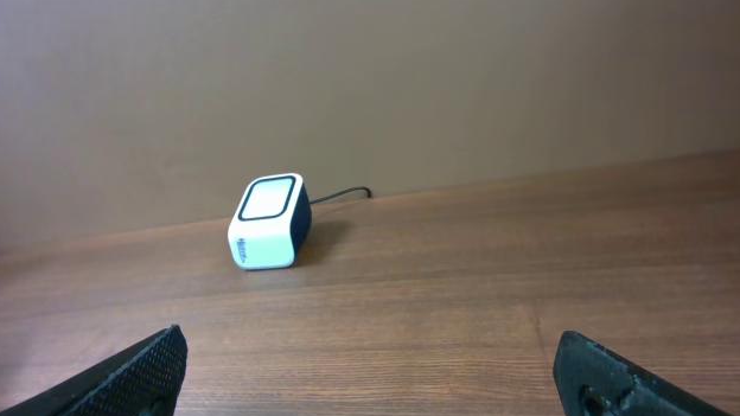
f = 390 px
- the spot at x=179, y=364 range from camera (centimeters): 9.2
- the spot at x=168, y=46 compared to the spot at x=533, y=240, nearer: spot at x=533, y=240
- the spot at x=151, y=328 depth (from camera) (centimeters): 44.4
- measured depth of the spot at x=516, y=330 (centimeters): 33.4
